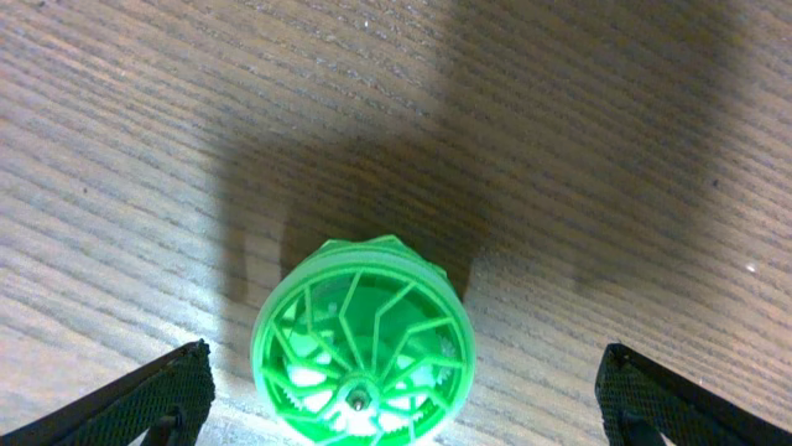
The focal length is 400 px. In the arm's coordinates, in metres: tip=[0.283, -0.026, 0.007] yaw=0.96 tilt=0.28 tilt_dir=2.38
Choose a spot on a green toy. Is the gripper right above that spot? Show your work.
Green toy: at (363, 358)
Spot straight below the gripper: (395, 365)
Offset right in the image: about -0.008 m
Offset up in the image: about 0.006 m
Image right, in the arm's axes = (cos(yaw), sin(yaw)) = (cos(0.96), sin(0.96)) = (0.574, 0.819)
Image up, in the arm's axes = (-sin(yaw), cos(yaw)) = (-0.819, 0.574)
Move = offset right * image right + offset up * image up = -0.008 * (0.574, 0.819) + 0.006 * (-0.819, 0.574) = (-0.010, -0.003) m
Goal = tip + move = (0.283, -0.026) + (-0.010, -0.003) = (0.273, -0.029) m
Length of the move = sqrt((-0.010)^2 + (-0.003)^2) = 0.010 m
Lined up (within 0.02 m)? 0.010 < 0.02, so yes
